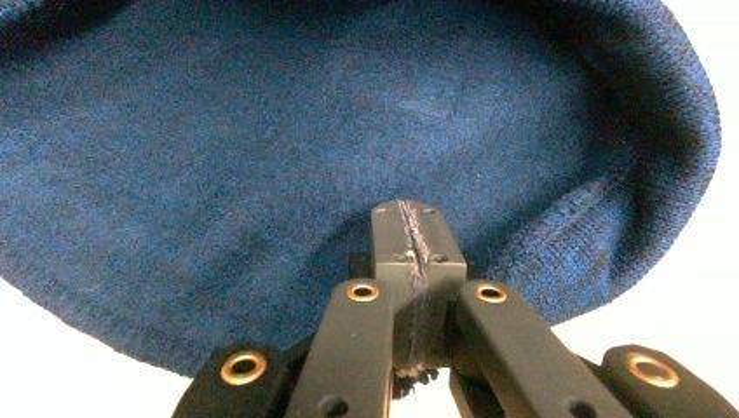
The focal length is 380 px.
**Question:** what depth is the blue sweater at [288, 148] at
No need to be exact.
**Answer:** 0.11m.

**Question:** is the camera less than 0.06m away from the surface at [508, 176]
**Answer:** Nope.

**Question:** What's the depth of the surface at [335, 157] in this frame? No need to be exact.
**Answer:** 0.11m.

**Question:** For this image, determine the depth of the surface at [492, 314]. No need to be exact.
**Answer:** 0.07m.

